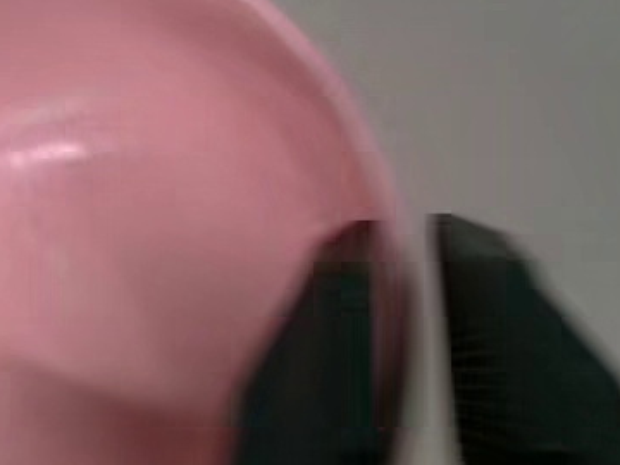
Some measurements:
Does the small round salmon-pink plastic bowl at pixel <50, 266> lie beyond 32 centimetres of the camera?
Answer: No
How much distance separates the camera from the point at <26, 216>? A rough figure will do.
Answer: 14 centimetres
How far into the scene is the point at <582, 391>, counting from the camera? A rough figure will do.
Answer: 7 centimetres
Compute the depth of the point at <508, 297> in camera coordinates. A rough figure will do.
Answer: 7 centimetres
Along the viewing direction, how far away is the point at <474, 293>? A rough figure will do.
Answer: 8 centimetres
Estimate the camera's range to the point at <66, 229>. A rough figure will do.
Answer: 14 centimetres
